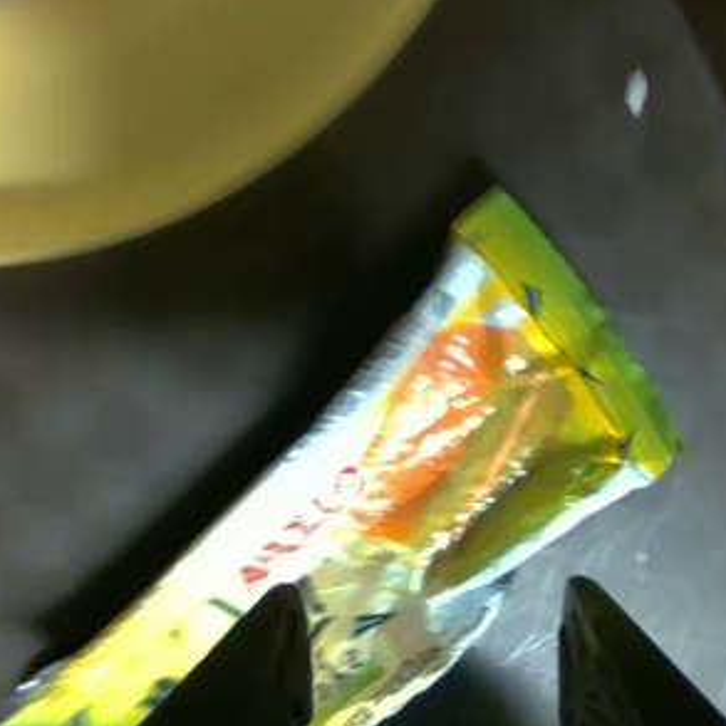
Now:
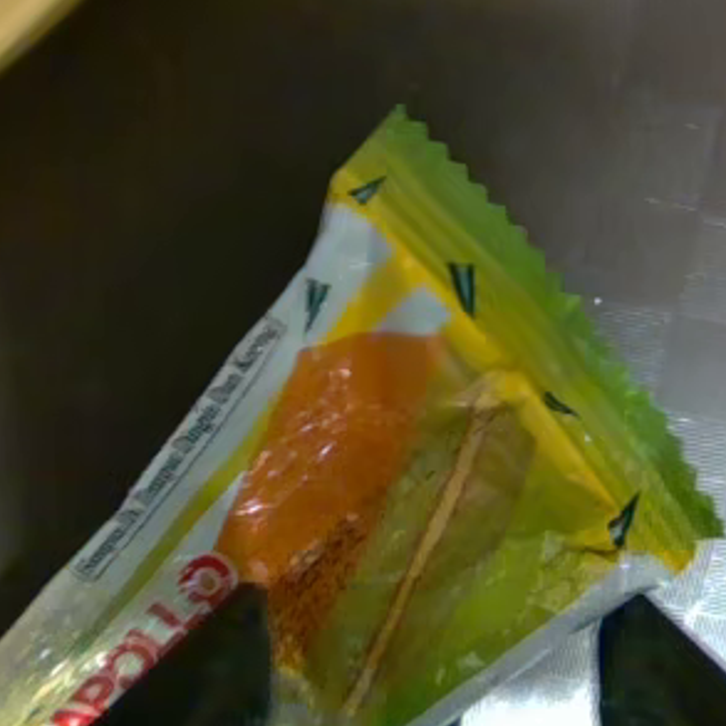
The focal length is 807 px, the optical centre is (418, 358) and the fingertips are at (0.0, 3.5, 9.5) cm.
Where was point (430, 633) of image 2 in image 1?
[496, 514]
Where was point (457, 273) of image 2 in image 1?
[530, 292]
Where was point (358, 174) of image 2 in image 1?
[475, 232]
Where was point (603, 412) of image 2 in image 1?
[615, 381]
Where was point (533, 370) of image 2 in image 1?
[573, 353]
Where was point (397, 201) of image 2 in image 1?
[497, 248]
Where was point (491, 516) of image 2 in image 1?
[551, 439]
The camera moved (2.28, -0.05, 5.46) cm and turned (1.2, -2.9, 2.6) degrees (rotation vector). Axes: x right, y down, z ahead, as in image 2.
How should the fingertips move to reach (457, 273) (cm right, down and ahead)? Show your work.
In image 1: (530, 292)
Lens distortion: small
With the camera's turn undone = (530, 292) rotated by (-1.2, 2.9, -2.6) degrees = (569, 303)
Shift in x = 569 - 457 = 112 px
Pixels from centre = 569 - 418 = 151 px
Depth = (focal length * move right - pixels from centre * move ahead) / shift = (807 * 2.28 - 151 * 5.46) / 112 = (1839.96 - 824.46) / 112 = 1015.5 / 112 = 9.1 cm
Right of the camera = (x - centre x) * depth / focal length = (457 - 418) * 9.1 / 807 = 0.4 cm
Down from the camera = (y - centre y) * depth / focal length = (273 - 358) * 9.1 / 807 = -1.0 cm
Offset = (right, down, depth) - fingertips = (0.4, -1.0, 9.1) - (0.0, 3.5, 9.5) = (0.4, -4.5, -0.4) cm
Is that point where the fingertips would close? no
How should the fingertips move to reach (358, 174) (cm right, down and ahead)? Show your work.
In image 1: (475, 232)
Lens distortion: small
With the camera's turn undone = (475, 232) rotated by (-1.2, 2.9, -2.6) degrees = (511, 245)
Shift in x = 511 - 358 = 153 px
Pixels from centre = 511 - 418 = 93 px
Depth = (focal length * move right - pixels from centre * move ahead) / shift = (807 * 2.28 - 93 * 5.46) / 153 = (1839.96 - 507.78) / 153 = 1332.18 / 153 = 8.7 cm
Right of the camera = (x - centre x) * depth / focal length = (358 - 418) * 8.7 / 807 = -0.6 cm
Down from the camera = (y - centre y) * depth / focal length = (174 - 358) * 8.7 / 807 = -2.0 cm
Offset = (right, down, depth) - fingertips = (-0.6, -2.0, 8.7) - (0.0, 3.5, 9.5) = (-0.6, -5.5, -0.8) cm
Is that point where the fingertips would close? no
